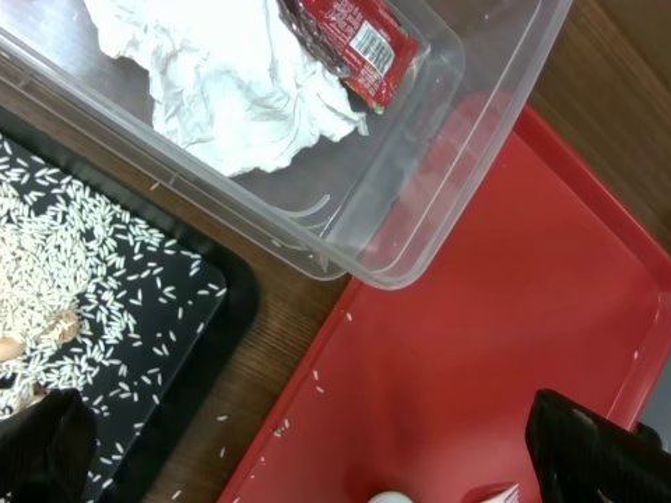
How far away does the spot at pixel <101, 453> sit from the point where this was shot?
Approx. 24.1 centimetres

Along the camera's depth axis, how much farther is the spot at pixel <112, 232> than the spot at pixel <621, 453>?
Approx. 16.7 centimetres

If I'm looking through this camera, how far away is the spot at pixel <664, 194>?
Approx. 42.0 centimetres

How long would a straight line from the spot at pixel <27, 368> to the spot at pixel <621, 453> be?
Approx. 25.3 centimetres

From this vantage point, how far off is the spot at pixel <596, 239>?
Approx. 38.5 centimetres

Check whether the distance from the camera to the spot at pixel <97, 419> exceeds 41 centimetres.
No

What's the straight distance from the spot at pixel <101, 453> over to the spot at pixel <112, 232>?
Approx. 12.2 centimetres

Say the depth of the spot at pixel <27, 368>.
Approx. 22.2 centimetres

